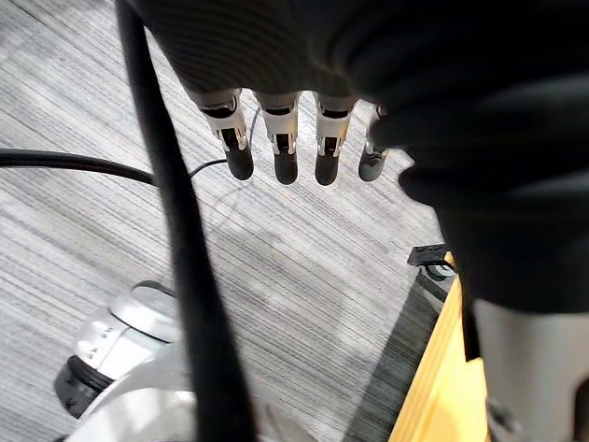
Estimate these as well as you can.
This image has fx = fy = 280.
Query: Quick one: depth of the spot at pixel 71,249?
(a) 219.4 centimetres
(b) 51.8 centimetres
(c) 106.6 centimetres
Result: b
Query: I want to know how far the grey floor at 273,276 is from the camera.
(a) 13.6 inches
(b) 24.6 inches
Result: b
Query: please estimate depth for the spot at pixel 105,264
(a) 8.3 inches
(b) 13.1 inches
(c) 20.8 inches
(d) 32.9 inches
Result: c
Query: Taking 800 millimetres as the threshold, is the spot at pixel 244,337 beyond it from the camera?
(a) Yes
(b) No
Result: b
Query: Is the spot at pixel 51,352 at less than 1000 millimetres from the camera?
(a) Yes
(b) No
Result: a
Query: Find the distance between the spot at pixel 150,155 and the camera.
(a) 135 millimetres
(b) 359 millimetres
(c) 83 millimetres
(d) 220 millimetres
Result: c
